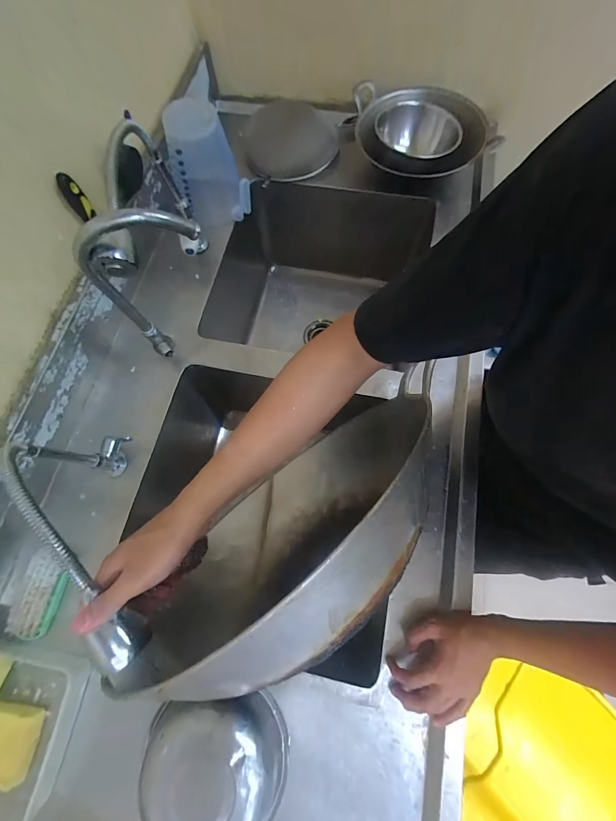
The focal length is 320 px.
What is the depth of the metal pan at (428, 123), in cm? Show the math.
Edge pixels: (355, 126), (502, 139)
True size ≈ 32.9 cm
Apparent size = √((502 − 355)² + (139 − 126)²) = 148 px
Distance = focal length × true size / apparent size = 320 × 32.9 / 148 = 71.1 cm
